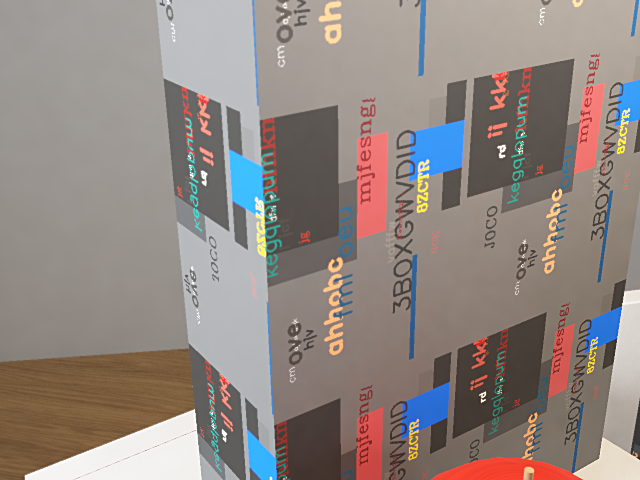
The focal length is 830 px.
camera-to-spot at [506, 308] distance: 28.2 cm
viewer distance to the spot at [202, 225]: 24.7 cm
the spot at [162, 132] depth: 273.6 cm
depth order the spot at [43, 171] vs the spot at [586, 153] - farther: The spot at [43, 171]
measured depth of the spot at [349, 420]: 25.6 cm
